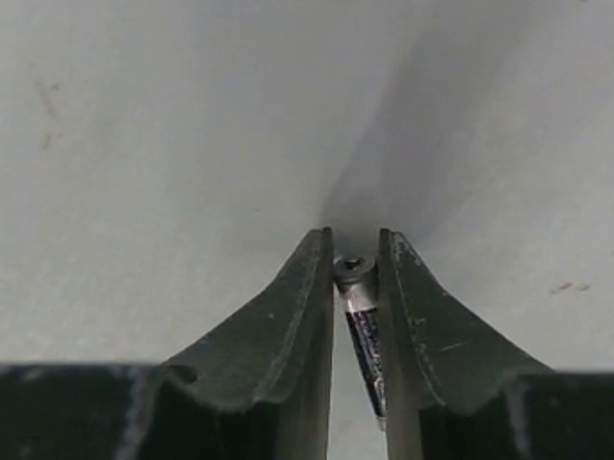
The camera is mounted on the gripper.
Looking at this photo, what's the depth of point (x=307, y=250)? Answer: 0.129 metres
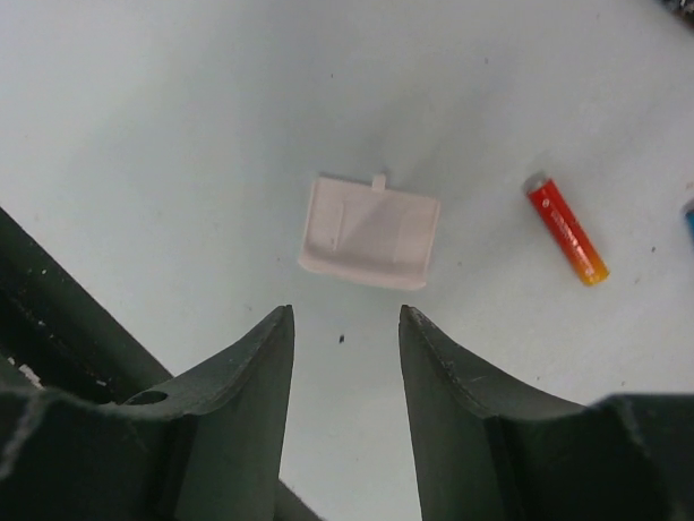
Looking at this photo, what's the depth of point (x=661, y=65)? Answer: 0.161 metres
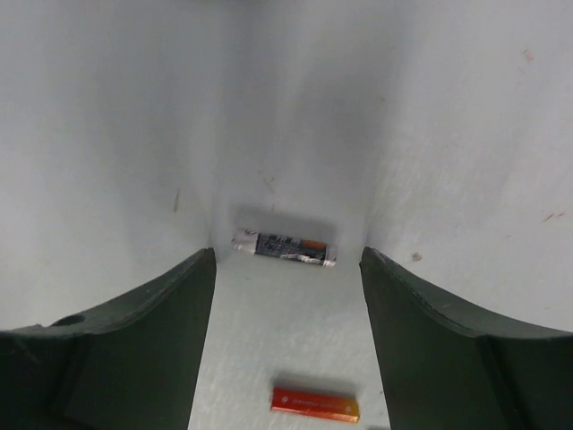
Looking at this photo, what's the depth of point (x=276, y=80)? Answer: 0.133 metres
